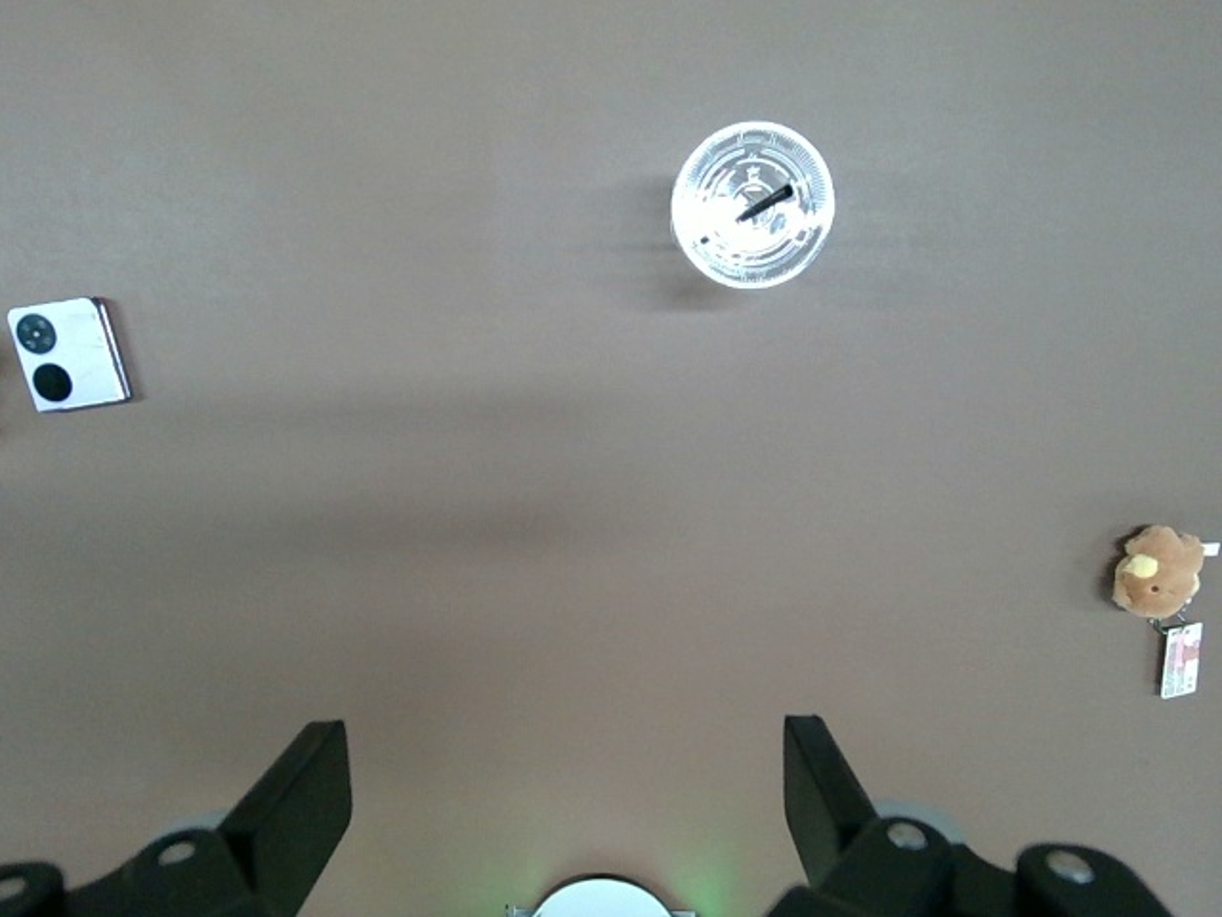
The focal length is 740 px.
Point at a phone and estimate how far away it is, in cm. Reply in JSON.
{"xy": [69, 358], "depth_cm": 60.8}
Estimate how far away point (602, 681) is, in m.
0.677
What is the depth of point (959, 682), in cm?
66.8
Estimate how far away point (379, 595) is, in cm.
66.4
